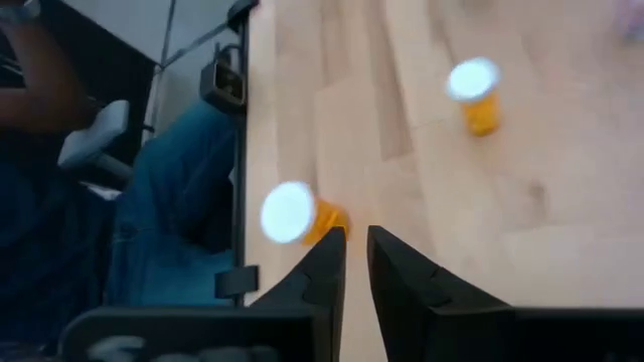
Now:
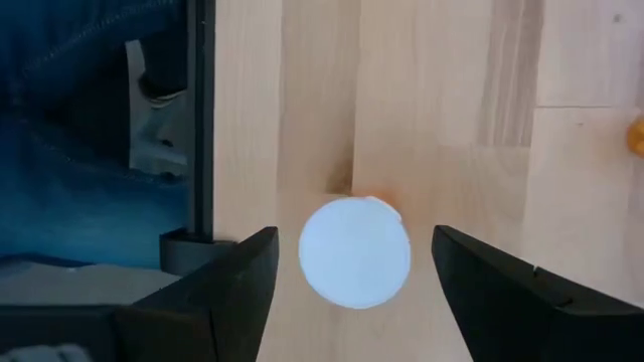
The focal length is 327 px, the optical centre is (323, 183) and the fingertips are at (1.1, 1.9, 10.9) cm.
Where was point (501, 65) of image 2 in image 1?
[386, 114]
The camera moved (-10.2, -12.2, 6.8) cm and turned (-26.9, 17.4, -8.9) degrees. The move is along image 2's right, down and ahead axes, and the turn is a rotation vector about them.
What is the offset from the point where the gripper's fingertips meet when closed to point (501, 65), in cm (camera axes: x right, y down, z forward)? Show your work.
In image 1: (386, 114)
Lens distortion: small
With the camera's turn undone = (386, 114) rotated by (26.9, -17.4, 8.9) degrees = (313, -71)
Shift in x = 313 - 501 = -188 px
Pixels from centre = 313 - 323 = -10 px
Depth = (focal length × move right - pixels from centre × move ahead) / shift = (327 × (-10.2) - (-10) × 6.8) / (-188) = (-3335.4 - (-68)) / (-188) = -3267.4 / (-188) = 17.4 cm
Right of the camera = (x - centre x) × depth / focal length = (501 - 323) × 17.4 / 327 = 9.5 cm
Down from the camera = (y - centre y) × depth / focal length = (65 - 183) × 17.4 / 327 = -6.3 cm
From the fingertips = (right, down, depth) - fingertips = (9.5, -6.3, 17.4) - (1.1, 1.9, 10.9) = (8.4, -8.2, 6.5) cm
If I closed now, would that point be between the fingertips? no
